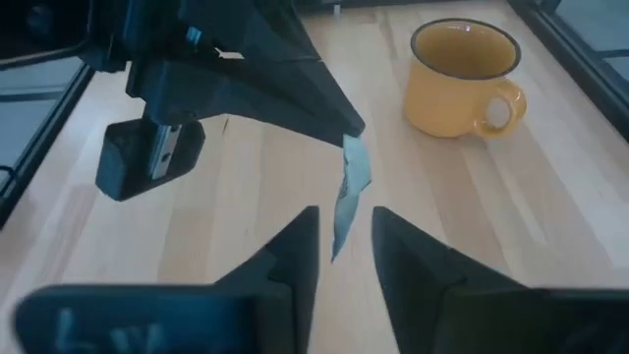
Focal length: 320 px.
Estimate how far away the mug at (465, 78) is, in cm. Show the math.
True span ≈ 12.8 cm
Edge pixels: (464, 132), (467, 19)
Span in the image = √((467 - 464)² + (132 - 19)²) = 113 px
Distance = focal length · true span / span in the image = 320 · 12.8 / 113 = 36.2 cm
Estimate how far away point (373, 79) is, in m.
0.462
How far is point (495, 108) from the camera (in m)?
0.359
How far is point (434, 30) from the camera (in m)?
0.362
